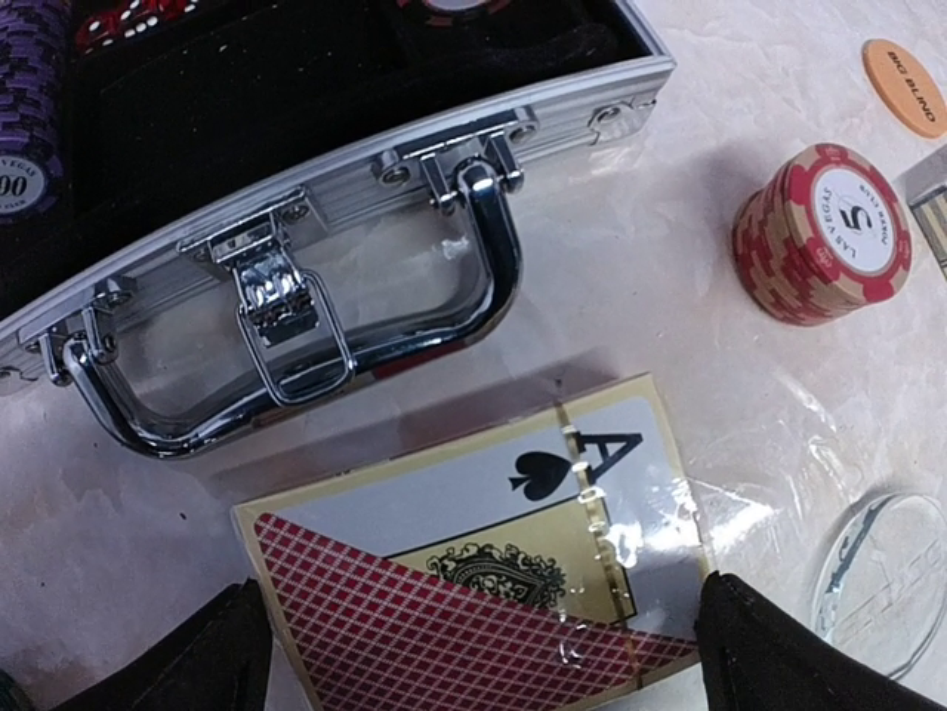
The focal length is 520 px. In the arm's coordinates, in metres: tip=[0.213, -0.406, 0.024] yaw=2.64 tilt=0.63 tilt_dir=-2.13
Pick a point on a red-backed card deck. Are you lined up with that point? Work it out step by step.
Red-backed card deck: pixel (511, 566)
Spot straight below the gripper: (481, 614)
Gap right in the picture ≈ 0.006 m
Gap up in the picture ≈ 0.010 m
Picture right, in the arm's axes = (cos(yaw), sin(yaw)) = (cos(2.64), sin(2.64)) = (-0.877, 0.481)
Picture up, in the arm's axes = (-sin(yaw), cos(yaw)) = (-0.481, -0.877)
Move = gap right · picture right + gap up · picture up = 0.006 · (-0.877, 0.481) + 0.010 · (-0.481, -0.877) = (-0.010, -0.006) m
Goal = tip + move = (0.213, -0.406) + (-0.010, -0.006) = (0.203, -0.412) m
Distance to move = √((-0.010)² + (-0.006)²) = 0.012 m
Lined up (within 0.02 m)? 0.012 < 0.02, so yes
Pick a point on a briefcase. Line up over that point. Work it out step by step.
Briefcase: pixel (252, 141)
Spot straight below the gripper: (481, 614)
Gap right in the picture ≈ -0.043 m
Gap up in the picture ≈ 0.091 m
Picture right, in the arm's axes = (cos(yaw), sin(yaw)) = (cos(2.64), sin(2.64)) = (-0.877, 0.481)
Picture up, in the arm's axes = (-sin(yaw), cos(yaw)) = (-0.481, -0.877)
Move = gap right · picture right + gap up · picture up = -0.043 · (-0.877, 0.481) + 0.091 · (-0.481, -0.877) = (-0.006, -0.100) m
Goal = tip + move = (0.213, -0.406) + (-0.006, -0.100) = (0.207, -0.506) m
Distance to move = √((-0.006)² + (-0.100)²) = 0.100 m
Already lined up (within 0.02 m)? 0.100 ≥ 0.02, so no
